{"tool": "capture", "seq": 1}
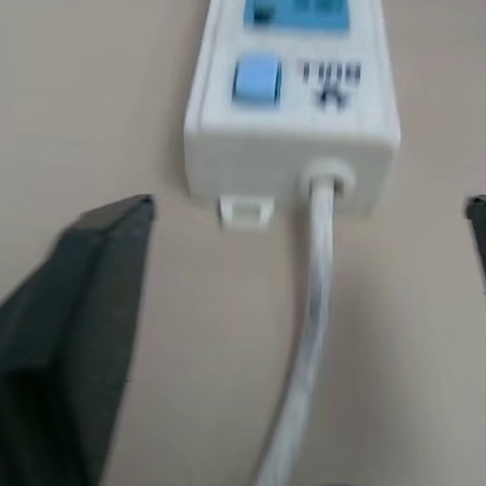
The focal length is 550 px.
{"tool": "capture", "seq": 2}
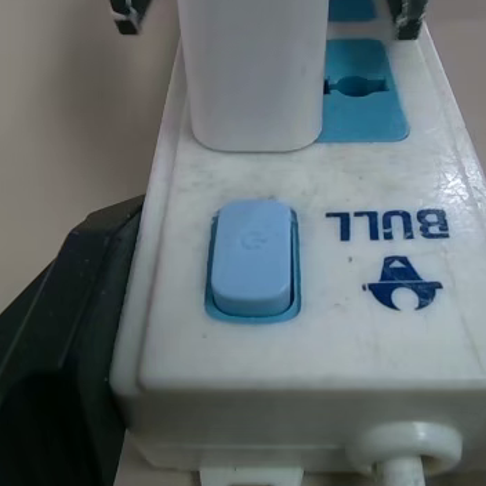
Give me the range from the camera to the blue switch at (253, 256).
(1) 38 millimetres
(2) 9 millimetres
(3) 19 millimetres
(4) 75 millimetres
(4) 75 millimetres

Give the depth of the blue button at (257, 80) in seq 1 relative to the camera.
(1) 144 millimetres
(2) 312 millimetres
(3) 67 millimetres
(1) 144 millimetres

